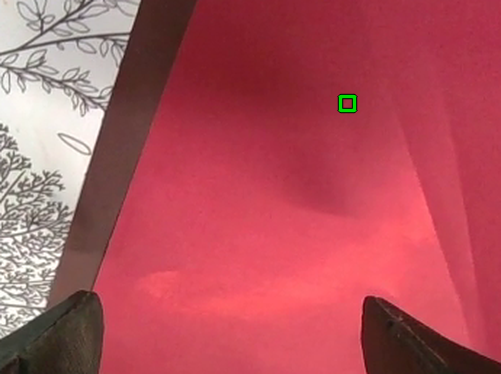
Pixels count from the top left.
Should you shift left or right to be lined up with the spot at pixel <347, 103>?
right
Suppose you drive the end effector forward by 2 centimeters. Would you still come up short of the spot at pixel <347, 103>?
Yes
